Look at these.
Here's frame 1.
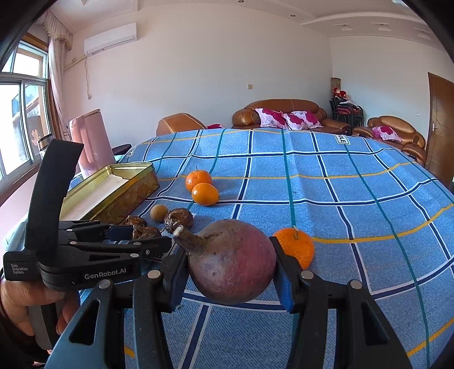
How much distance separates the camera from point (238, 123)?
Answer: ~2.5 metres
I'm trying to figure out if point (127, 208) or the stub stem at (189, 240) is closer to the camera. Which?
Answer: the stub stem at (189, 240)
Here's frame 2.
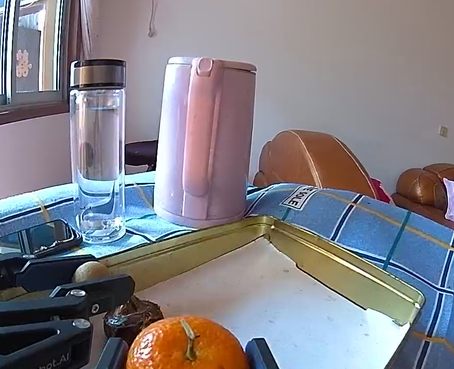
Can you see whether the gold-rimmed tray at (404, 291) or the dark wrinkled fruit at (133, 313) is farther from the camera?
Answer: the gold-rimmed tray
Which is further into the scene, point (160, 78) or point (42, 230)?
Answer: point (160, 78)
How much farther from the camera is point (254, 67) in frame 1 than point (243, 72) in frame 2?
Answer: 2.0 metres
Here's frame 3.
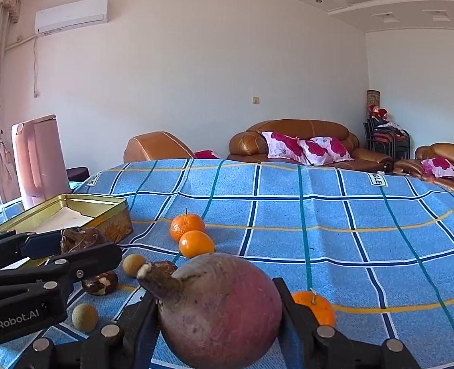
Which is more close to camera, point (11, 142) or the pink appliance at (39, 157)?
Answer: the pink appliance at (39, 157)
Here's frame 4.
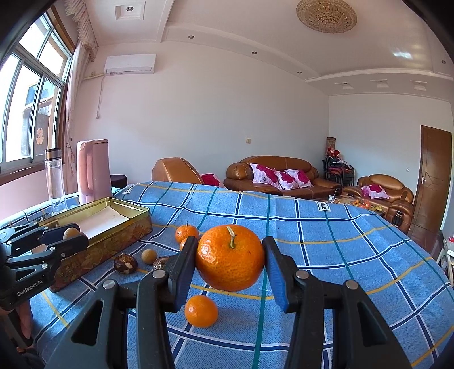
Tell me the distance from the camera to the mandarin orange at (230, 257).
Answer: ~0.1 metres
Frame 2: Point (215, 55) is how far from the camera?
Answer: ~2.3 metres
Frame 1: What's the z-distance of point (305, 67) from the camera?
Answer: ~2.7 metres
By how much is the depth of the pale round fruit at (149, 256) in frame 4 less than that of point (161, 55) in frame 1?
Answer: 1.5 metres
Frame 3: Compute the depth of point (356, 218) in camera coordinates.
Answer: ~0.3 metres
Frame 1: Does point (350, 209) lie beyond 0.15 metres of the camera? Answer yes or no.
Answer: yes
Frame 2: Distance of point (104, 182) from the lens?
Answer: ~0.3 metres
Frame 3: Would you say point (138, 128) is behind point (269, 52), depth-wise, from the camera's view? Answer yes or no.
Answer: no
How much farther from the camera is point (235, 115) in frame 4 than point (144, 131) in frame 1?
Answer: 0.6 metres
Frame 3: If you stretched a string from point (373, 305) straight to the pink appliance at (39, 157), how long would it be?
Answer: ~0.6 metres
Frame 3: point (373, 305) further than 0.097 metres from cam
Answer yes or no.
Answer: yes
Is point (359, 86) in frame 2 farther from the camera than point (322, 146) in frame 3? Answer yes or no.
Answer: no
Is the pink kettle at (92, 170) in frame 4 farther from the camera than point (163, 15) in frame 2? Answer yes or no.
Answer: no
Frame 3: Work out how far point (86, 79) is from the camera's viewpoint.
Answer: ~2.1 metres
